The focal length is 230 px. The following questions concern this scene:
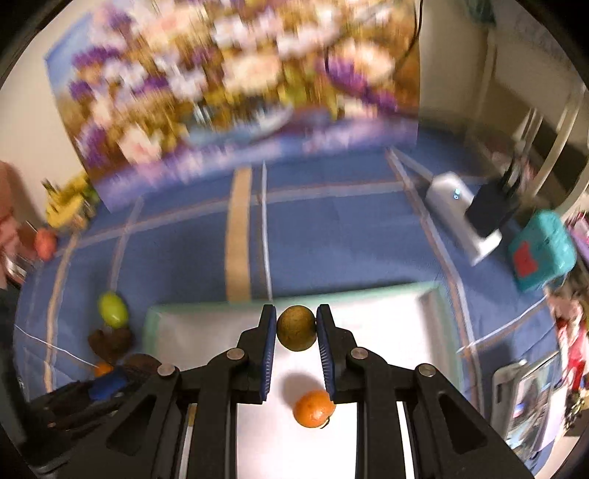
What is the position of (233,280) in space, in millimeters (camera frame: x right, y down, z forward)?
(-62, 29, 226)

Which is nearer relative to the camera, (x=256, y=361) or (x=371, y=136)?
(x=256, y=361)

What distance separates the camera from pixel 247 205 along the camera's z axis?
0.276 metres

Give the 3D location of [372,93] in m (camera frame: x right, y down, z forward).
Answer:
(0.109, -0.219, 0.239)

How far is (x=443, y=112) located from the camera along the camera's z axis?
31.6 centimetres

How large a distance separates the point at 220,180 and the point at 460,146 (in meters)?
0.449

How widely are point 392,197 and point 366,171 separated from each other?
0.057 meters

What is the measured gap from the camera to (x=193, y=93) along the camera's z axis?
0.222 m

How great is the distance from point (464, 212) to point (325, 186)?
0.588ft

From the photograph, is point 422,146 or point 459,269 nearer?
point 459,269

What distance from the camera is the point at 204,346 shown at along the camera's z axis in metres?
0.197

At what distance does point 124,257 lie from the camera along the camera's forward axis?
0.874 feet

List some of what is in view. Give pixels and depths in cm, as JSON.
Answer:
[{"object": "round olive-brown fruit", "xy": [296, 327], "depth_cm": 11.3}, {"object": "white charger", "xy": [464, 217], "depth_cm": 20.5}, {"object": "tray", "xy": [387, 320], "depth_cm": 19.1}, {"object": "orange", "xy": [313, 408], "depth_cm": 13.5}]

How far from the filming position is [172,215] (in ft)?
0.954

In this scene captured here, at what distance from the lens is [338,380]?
2.63 inches

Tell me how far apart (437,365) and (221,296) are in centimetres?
22.5

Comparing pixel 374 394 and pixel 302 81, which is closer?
pixel 374 394

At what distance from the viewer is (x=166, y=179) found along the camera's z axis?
31.3cm
